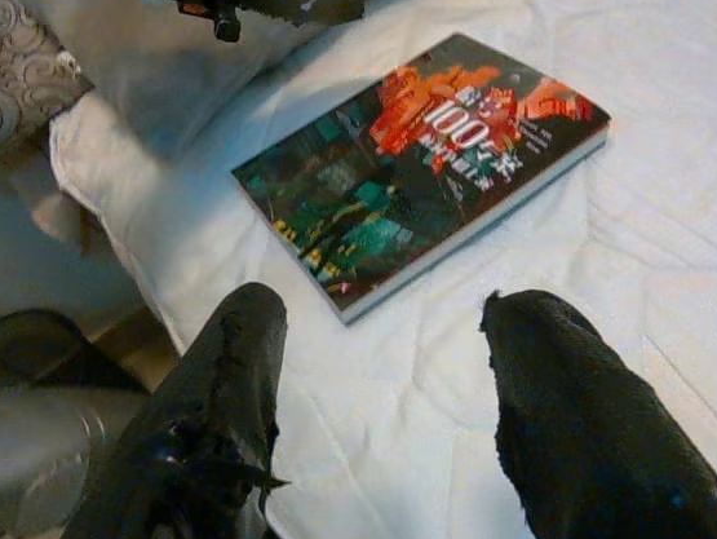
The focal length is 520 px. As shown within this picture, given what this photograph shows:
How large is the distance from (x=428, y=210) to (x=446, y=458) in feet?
0.468

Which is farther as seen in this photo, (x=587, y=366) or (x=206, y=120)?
(x=206, y=120)

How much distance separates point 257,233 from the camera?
0.365 meters

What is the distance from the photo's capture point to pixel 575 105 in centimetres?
33.4

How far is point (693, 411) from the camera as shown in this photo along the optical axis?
242mm

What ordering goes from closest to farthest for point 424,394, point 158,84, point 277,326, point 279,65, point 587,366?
1. point 587,366
2. point 277,326
3. point 424,394
4. point 158,84
5. point 279,65

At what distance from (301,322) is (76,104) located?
35.5 cm

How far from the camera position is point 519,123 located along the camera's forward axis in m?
0.337

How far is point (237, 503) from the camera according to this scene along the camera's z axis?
0.068 meters

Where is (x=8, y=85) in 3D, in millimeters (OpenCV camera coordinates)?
(-322, -169, 467)

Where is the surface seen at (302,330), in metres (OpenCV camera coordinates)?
(-0.035, 0.038, 0.319)

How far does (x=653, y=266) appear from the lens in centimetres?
28.3

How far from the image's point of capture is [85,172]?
0.468 m

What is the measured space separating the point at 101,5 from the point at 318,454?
1.068ft

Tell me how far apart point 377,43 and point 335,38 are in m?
0.040

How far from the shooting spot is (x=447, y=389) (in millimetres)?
275

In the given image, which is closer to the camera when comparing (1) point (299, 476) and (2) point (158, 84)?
(1) point (299, 476)

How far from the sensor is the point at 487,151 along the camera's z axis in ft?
1.091

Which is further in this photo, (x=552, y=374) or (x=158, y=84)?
(x=158, y=84)

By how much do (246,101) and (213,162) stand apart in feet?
0.199

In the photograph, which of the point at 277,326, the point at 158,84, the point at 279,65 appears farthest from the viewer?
the point at 279,65

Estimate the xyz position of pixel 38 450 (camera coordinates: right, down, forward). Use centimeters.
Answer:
(-22.9, 12.9, 36.5)

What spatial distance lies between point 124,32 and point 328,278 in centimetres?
22.2
